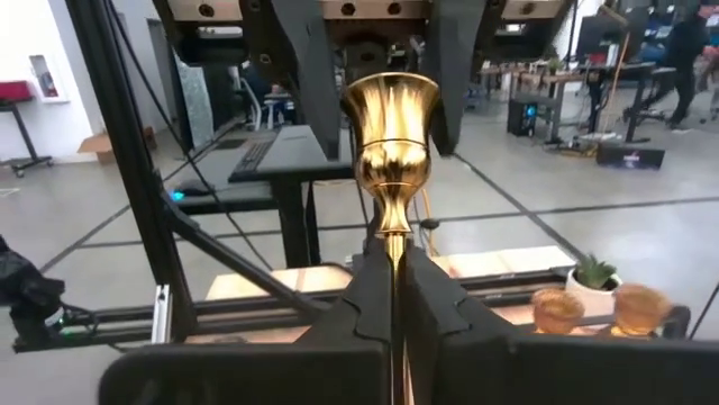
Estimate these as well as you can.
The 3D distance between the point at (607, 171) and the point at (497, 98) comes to 309 centimetres.
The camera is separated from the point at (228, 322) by 63 centimetres.
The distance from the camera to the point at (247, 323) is 63 centimetres.
